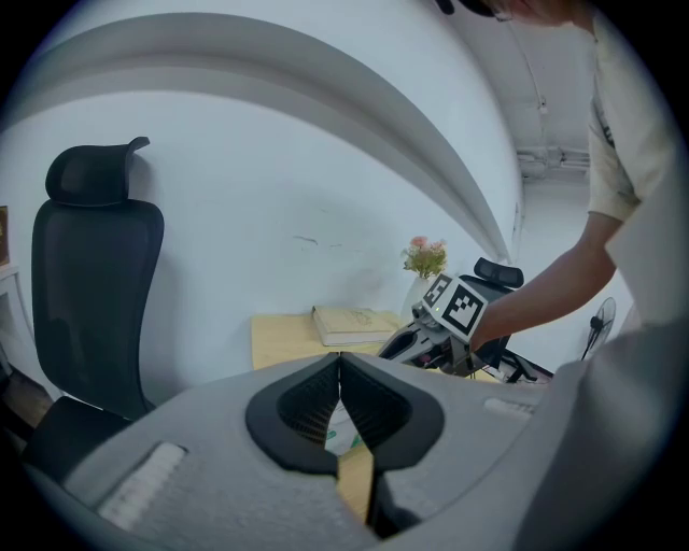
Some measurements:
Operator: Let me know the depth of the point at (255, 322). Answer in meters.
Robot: roughly 0.421 meters
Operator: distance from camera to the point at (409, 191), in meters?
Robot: roughly 0.627 meters
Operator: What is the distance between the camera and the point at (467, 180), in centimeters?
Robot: roughly 64.0 centimeters
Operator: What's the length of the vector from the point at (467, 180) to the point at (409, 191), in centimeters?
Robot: roughly 36.8 centimeters
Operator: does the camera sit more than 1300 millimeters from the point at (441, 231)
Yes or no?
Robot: no
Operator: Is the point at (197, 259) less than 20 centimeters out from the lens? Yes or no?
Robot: no
